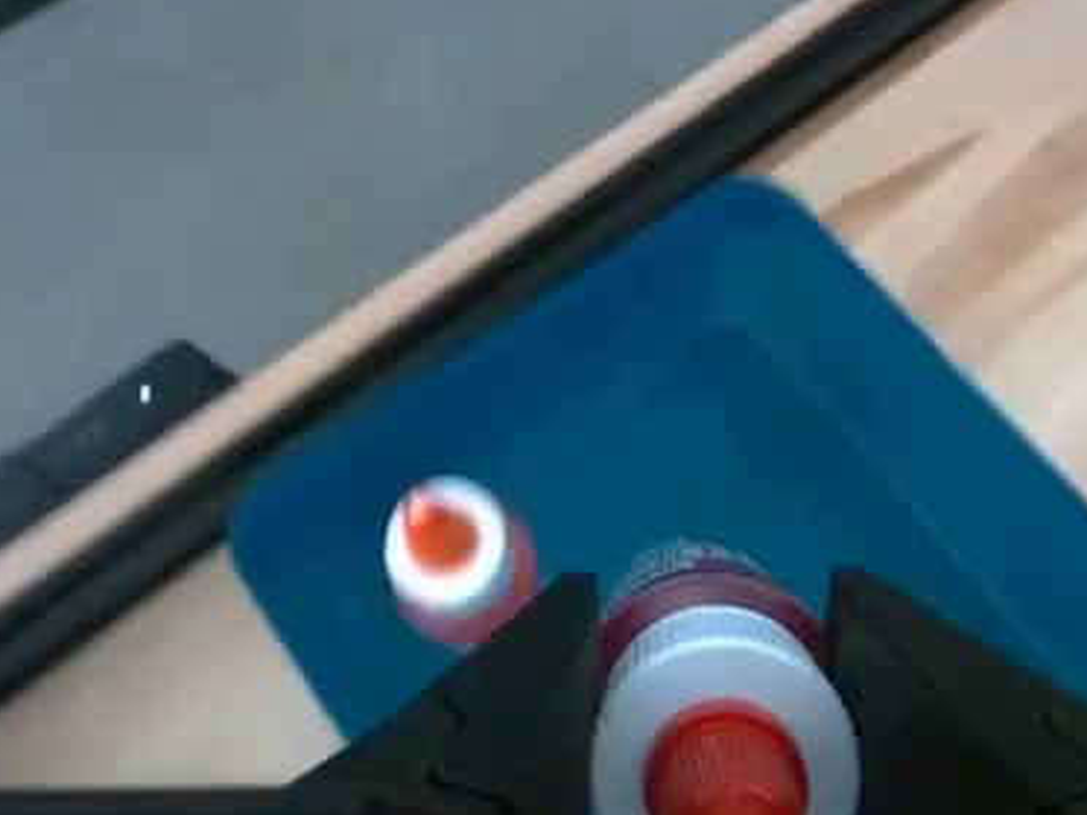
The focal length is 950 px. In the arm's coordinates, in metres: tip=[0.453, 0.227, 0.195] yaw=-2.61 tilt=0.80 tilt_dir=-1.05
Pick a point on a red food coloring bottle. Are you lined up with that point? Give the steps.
Red food coloring bottle: at (705, 722)
Going straight down, the gripper lands at: (725, 617)
Gap right in the image ≈ -0.005 m
Gap up in the image ≈ -0.016 m
Image right, in the arm's axes = (cos(yaw), sin(yaw)) = (cos(-2.61), sin(-2.61)) = (-0.862, -0.507)
Image up, in the arm's axes = (-sin(yaw), cos(yaw)) = (0.507, -0.862)
Move = gap right × image right + gap up × image up = -0.005 × (-0.862, -0.507) + (-0.016) × (0.507, -0.862) = (-0.004, 0.016) m
New position = tip + move = (0.453, 0.227) + (-0.004, 0.016) = (0.449, 0.243) m
Length of the move = √((-0.004)² + 0.016²) = 0.016 m
Lined up (within 0.02 m)? 0.016 < 0.02, so yes
